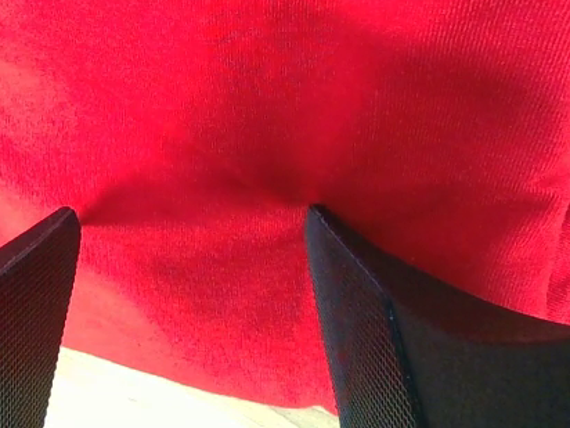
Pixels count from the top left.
Question: How far ahead of the fingertips, along the gripper's axis, is the red cloth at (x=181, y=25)?
Answer: 1.7cm.

